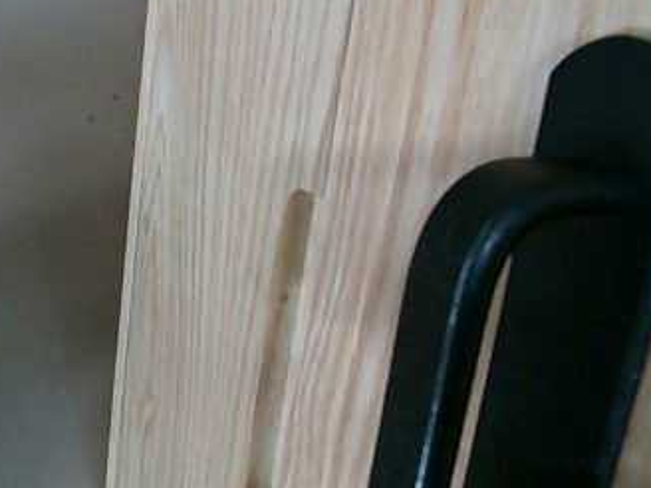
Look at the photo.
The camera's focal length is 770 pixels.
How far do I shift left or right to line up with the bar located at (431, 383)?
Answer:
4.4 centimetres right
